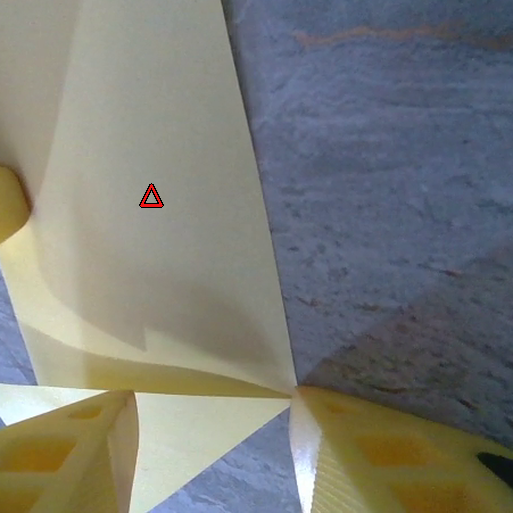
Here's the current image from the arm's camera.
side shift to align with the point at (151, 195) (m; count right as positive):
-0.013
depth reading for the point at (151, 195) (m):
0.092
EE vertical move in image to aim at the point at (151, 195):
up
